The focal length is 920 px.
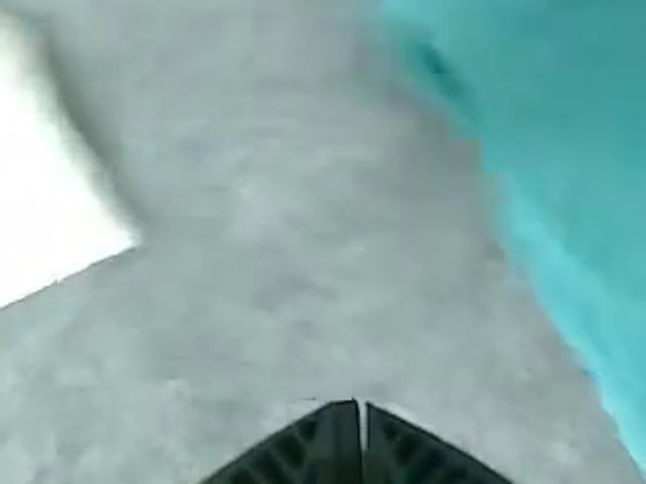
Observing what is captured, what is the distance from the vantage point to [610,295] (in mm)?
197

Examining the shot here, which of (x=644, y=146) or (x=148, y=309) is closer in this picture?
(x=644, y=146)

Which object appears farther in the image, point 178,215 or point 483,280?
point 178,215

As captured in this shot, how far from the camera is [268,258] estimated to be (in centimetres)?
22.0

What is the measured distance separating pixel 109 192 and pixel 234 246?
0.034 meters

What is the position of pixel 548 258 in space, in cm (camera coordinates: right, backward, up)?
(5.0, -20.0, -0.4)

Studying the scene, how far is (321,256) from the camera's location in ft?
0.708

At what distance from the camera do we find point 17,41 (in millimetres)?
230

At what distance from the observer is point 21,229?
9.04 inches

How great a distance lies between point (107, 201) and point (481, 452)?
0.106 m

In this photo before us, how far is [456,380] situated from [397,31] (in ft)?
0.262

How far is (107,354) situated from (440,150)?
97 mm

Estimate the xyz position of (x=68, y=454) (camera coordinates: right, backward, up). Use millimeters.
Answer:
(-64, -239, -54)

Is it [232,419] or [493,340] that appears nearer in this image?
[493,340]

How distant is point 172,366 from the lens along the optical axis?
0.751 ft

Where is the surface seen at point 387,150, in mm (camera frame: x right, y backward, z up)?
(15, -210, 21)

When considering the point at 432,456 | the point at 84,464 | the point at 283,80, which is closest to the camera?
the point at 432,456

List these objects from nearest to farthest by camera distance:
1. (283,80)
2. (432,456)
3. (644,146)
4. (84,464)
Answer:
(432,456) < (644,146) < (283,80) < (84,464)

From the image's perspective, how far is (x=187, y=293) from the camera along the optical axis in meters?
0.227

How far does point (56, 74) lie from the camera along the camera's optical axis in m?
0.233

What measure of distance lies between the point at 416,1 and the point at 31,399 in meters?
0.137

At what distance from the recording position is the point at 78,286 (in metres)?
0.235
